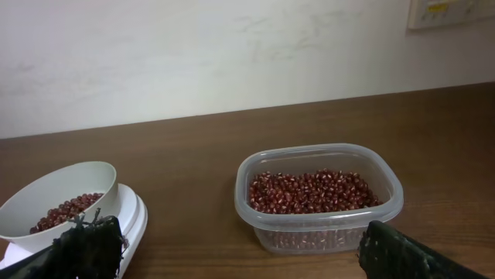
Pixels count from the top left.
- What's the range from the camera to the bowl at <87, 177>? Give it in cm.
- About 33.2 cm from the camera.
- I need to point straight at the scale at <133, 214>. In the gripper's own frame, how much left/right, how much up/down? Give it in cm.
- To center the scale at <133, 214> on the tool axis, the gripper moves 13.8 cm left and 13.9 cm down.
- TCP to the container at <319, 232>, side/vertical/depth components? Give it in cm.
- Approximately 6.8 cm right, 10.5 cm down and 10.4 cm forward.
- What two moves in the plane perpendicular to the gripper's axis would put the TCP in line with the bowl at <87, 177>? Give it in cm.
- Aligning the claw with the bowl at <87, 177> in the end effector's frame takes 21.2 cm left and 11.4 cm down.
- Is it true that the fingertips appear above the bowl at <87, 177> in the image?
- No.
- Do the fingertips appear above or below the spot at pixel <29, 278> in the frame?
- In the frame, the fingertips are above the spot at pixel <29, 278>.
